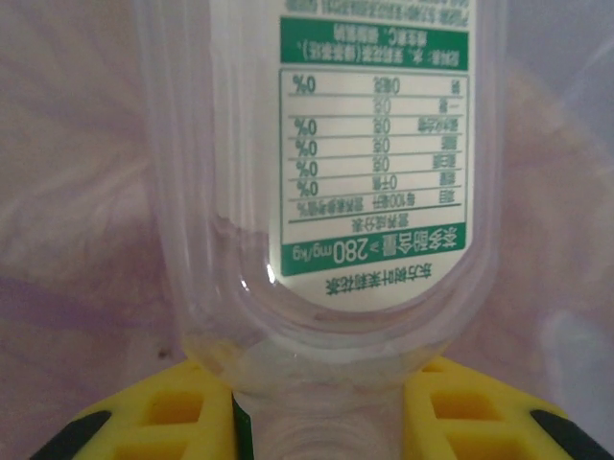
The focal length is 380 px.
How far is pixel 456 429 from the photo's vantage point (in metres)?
0.057

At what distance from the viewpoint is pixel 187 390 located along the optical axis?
2.72 inches

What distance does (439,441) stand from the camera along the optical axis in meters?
0.056

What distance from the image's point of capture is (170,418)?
0.215ft

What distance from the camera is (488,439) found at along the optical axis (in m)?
0.055

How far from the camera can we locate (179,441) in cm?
5.5
